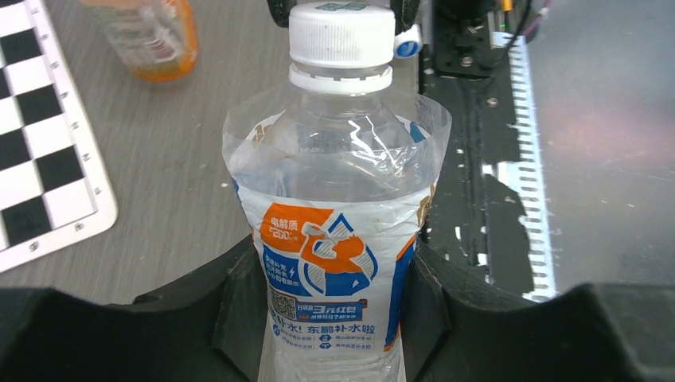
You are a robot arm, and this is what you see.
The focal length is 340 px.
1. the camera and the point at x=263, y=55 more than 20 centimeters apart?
yes
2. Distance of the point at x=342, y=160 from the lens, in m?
Roughly 0.091 meters.
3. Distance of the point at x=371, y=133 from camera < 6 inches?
yes
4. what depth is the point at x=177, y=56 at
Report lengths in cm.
Depth: 31.9 centimeters.
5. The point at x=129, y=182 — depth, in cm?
That's 32.4 centimeters.
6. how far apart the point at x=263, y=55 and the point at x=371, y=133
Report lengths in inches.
Around 12.9 inches.
